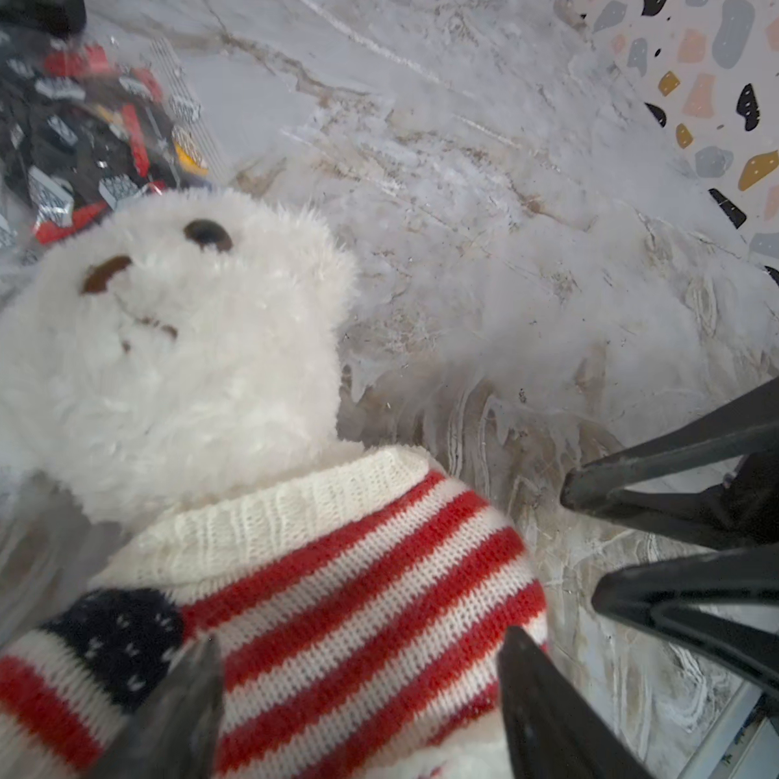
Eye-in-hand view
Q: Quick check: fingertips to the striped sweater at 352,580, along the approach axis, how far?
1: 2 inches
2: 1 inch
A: 2
